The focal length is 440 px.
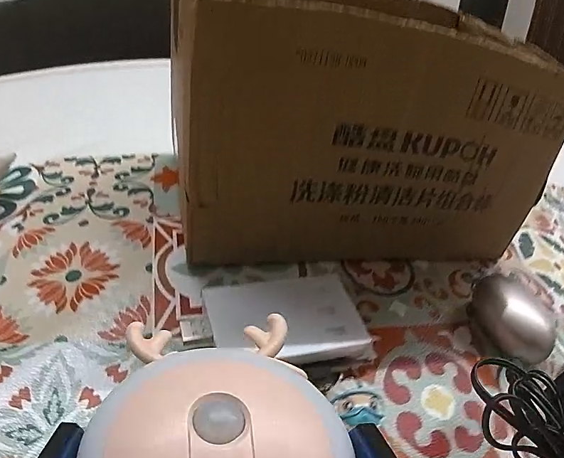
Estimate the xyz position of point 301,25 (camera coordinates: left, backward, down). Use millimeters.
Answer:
(-10, -166, -84)

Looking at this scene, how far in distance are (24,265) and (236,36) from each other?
178mm

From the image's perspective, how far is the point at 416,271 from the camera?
273 millimetres

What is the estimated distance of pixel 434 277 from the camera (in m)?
0.272

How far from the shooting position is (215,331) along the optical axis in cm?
19.1

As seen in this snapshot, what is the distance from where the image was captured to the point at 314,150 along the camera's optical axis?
8.13 inches

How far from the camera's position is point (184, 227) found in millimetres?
229

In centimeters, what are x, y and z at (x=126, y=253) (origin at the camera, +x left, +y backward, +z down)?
(9.1, -24.7, 1.3)

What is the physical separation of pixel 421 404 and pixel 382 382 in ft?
0.075

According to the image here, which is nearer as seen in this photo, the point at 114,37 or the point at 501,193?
the point at 501,193

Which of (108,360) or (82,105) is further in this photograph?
(82,105)

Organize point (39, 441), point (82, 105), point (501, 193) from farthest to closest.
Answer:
point (82, 105), point (501, 193), point (39, 441)

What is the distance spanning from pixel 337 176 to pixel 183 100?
0.083 metres

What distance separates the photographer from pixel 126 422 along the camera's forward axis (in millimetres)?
86

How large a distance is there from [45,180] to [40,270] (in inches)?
4.12

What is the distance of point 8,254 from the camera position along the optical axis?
233 mm

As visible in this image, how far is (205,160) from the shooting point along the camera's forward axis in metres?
0.198
